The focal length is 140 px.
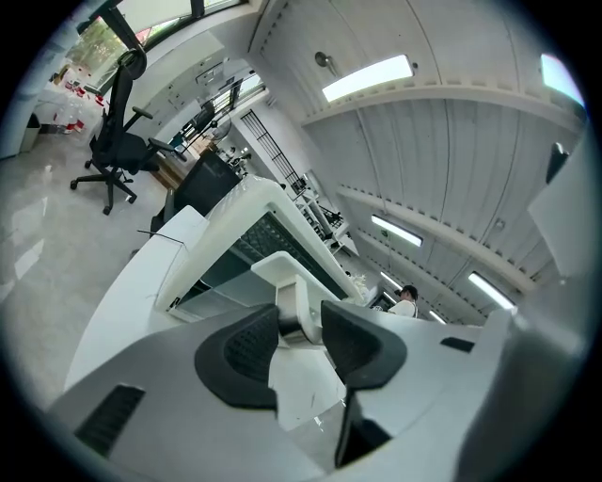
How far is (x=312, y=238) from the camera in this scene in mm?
210

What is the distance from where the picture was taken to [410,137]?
4.269 feet

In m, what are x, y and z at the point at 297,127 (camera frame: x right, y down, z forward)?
(-0.035, -2.417, 2.671)

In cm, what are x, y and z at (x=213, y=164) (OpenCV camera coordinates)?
(-55.0, -46.6, 76.6)

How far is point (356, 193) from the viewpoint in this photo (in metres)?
3.27

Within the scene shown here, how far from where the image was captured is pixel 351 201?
12.308 feet

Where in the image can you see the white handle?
(293,279)

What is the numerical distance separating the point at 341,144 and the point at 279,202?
3.00m

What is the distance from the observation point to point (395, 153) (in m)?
1.68

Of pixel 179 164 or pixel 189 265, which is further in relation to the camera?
pixel 179 164

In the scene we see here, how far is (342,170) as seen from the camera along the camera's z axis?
3.10m

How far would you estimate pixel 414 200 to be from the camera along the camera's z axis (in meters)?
2.00

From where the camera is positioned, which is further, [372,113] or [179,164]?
[179,164]

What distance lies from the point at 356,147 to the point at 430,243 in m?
2.36

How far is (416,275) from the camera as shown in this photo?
11.074ft

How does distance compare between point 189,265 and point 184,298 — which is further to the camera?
point 184,298

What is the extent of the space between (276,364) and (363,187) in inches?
134.49

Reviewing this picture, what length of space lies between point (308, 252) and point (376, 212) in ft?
11.39
